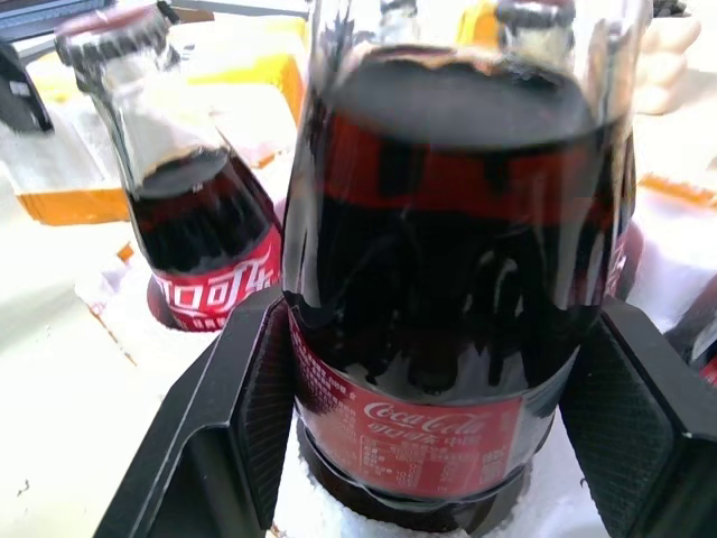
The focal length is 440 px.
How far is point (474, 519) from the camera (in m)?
0.093
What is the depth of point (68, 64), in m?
0.118
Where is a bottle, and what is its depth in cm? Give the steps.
Location: (205, 226)
Opposite edges: (123, 184), (222, 137)
Size in pixels = √((222 - 123)² + (184 - 137)²) = 110 px
Real size ≈ 3.5 cm
Distance from the camera = focal length × real size / size in pixels = 440 × 3.5 / 110 = 14.0 cm
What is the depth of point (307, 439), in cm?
8.4
